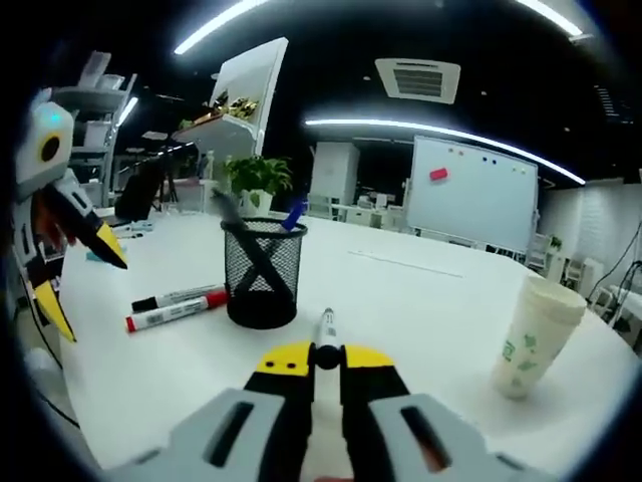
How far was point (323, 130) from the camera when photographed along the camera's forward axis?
487.4 cm

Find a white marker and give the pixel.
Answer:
[325, 331]

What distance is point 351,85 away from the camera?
2486 millimetres

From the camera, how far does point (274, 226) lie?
0.24 metres

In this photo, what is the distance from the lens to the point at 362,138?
16.594 ft

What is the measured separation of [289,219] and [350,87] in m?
3.27

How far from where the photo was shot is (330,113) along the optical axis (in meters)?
3.58

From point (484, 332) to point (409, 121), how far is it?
4035mm

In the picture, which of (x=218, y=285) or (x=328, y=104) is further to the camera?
(x=328, y=104)

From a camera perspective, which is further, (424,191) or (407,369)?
(424,191)

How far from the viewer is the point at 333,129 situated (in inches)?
188.56

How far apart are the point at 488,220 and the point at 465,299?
3.349ft

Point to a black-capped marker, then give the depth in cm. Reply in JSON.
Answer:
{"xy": [166, 297], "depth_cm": 17.5}

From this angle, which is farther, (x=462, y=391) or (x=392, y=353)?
(x=392, y=353)

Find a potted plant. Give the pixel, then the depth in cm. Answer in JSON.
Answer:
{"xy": [256, 177], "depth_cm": 86.1}

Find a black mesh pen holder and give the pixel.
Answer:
(261, 273)

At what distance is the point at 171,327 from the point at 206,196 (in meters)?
0.96

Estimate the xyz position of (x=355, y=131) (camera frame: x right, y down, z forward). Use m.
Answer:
(0.625, -2.731, 4.732)

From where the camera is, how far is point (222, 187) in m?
0.96

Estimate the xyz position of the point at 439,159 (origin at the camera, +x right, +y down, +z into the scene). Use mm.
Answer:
(669, -501, 1101)

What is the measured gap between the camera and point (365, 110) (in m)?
3.25
